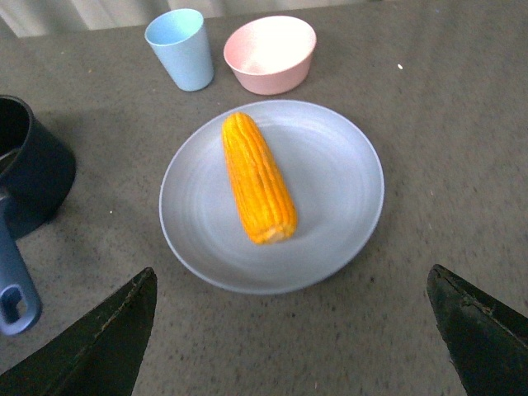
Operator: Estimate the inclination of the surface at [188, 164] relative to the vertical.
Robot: 47°
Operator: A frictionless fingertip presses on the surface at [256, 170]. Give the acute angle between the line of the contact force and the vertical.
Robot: 6°
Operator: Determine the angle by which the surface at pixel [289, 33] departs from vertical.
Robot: 28°
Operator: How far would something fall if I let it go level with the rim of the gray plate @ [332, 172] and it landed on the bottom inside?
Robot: 24 mm
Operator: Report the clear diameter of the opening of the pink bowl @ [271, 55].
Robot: 110 mm
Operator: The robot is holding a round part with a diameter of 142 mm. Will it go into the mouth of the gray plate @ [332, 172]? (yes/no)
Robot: Yes
